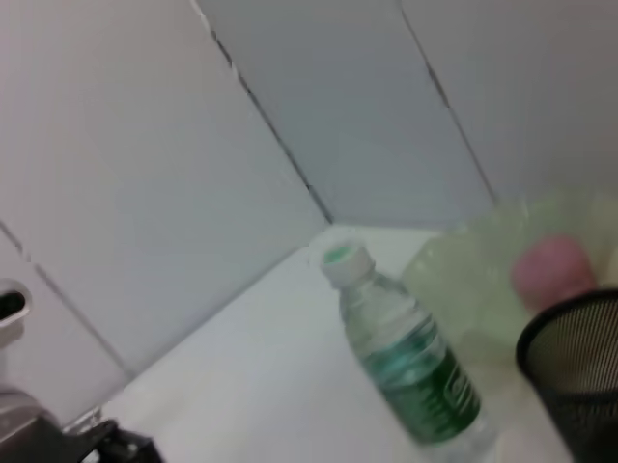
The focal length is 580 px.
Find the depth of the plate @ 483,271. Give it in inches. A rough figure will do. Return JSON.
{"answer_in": 22}
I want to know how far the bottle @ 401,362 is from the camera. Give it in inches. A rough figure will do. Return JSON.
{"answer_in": 14}
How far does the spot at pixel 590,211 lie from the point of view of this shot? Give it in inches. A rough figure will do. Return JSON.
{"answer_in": 20}
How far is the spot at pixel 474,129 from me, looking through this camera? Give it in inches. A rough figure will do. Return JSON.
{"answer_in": 22}
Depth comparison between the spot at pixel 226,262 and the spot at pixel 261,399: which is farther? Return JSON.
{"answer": "spot at pixel 226,262"}
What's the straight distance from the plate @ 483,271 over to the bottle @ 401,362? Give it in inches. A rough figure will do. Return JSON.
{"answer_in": 9}
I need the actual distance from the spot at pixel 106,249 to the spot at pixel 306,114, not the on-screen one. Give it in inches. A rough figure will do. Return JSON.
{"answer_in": 13}
